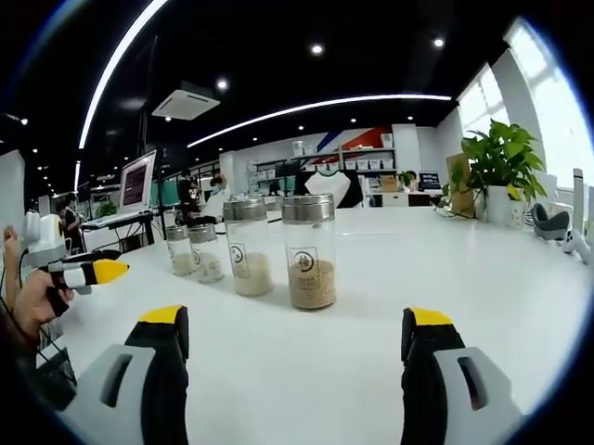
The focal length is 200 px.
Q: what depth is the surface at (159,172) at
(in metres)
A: 1.51m or so.
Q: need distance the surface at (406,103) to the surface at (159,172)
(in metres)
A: Looks like 5.02m.
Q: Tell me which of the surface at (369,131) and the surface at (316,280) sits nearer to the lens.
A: The surface at (316,280) is the nearer one.
